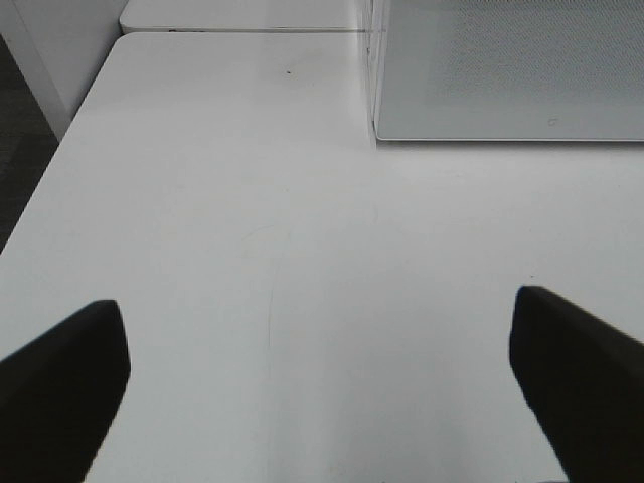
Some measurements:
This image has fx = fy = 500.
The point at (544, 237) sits 45 cm from the camera.
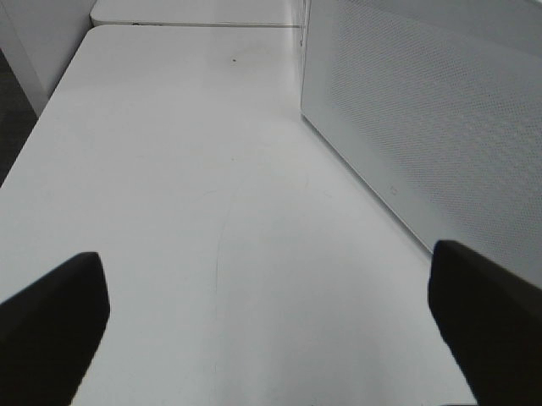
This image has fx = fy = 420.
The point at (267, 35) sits 70 cm from the camera.
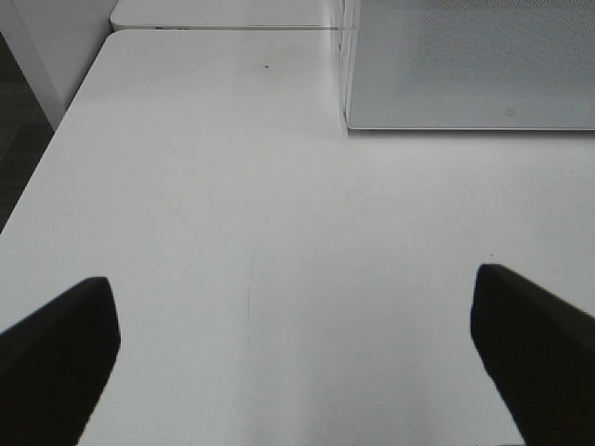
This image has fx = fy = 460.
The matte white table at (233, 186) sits 50 cm from the camera.
